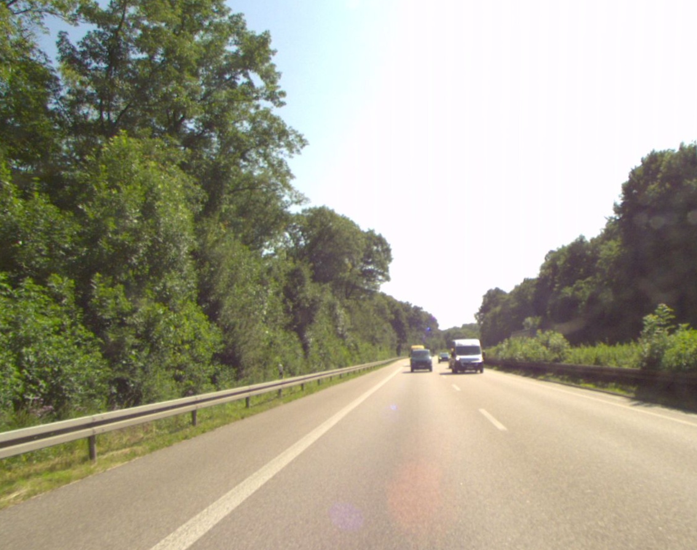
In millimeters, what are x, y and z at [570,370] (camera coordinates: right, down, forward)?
(10084, 4281, 23888)

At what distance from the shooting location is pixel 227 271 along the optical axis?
2259 centimetres

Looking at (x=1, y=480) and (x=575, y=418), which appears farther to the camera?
(x=575, y=418)

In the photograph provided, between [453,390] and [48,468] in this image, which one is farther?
[453,390]

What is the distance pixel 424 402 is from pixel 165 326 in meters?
8.13

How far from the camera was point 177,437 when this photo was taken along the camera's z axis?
1214cm

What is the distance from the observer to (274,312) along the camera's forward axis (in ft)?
96.3

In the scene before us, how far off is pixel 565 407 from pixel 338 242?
222 feet

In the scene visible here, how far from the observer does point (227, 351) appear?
2181 centimetres

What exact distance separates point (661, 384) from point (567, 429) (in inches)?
238

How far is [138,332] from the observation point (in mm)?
15099

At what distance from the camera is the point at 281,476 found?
767 centimetres

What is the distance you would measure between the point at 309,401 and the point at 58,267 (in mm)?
9017

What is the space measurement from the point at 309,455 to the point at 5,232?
391 inches

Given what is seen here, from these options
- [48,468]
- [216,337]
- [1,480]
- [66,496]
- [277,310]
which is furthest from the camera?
[277,310]

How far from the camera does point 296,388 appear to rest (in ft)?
86.7

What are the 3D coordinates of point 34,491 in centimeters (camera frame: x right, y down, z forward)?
(-404, 287, 753)

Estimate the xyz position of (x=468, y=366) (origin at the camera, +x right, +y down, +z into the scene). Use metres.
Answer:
(8.93, 6.67, 39.65)

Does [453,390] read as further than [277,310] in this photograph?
No

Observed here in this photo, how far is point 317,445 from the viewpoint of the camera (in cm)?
1028

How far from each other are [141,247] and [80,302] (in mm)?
2260

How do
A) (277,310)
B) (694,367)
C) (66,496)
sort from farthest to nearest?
(277,310)
(694,367)
(66,496)

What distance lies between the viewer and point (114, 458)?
32.4ft
